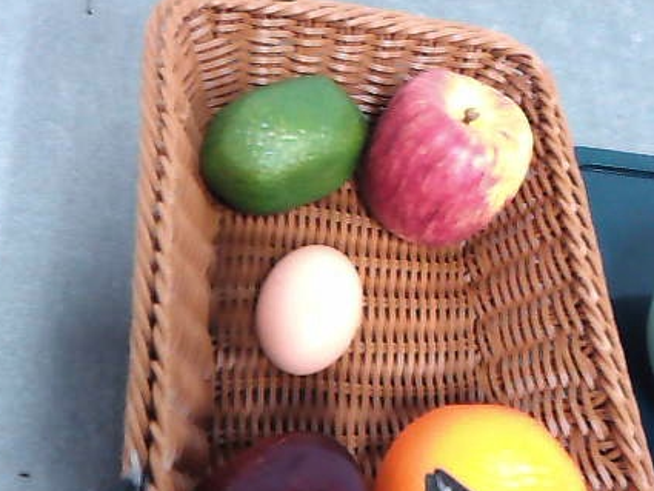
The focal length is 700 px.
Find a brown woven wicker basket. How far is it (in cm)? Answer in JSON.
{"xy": [166, 344], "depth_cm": 24.4}
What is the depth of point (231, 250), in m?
0.326
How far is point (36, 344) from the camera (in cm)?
29.9
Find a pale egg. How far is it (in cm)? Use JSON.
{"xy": [306, 308], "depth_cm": 28.2}
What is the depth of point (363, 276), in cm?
33.8
